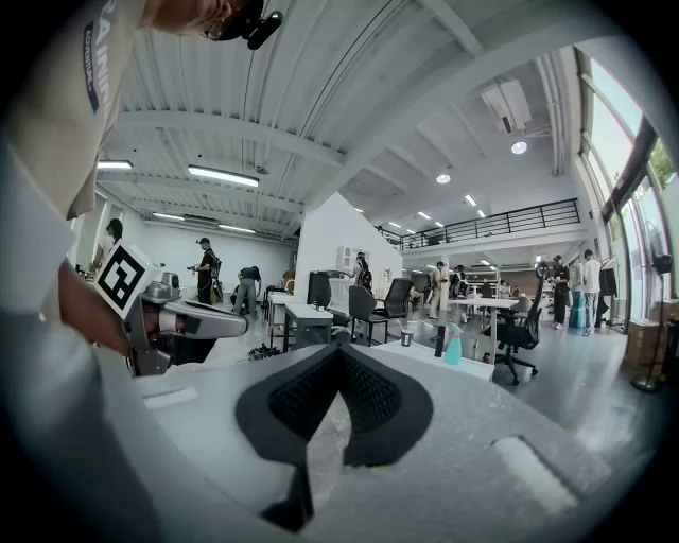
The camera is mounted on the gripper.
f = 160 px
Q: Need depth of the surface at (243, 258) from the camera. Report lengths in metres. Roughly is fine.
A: About 4.89 m
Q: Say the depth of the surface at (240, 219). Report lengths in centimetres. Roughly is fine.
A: About 440 cm
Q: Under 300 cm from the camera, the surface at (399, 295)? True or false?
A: True
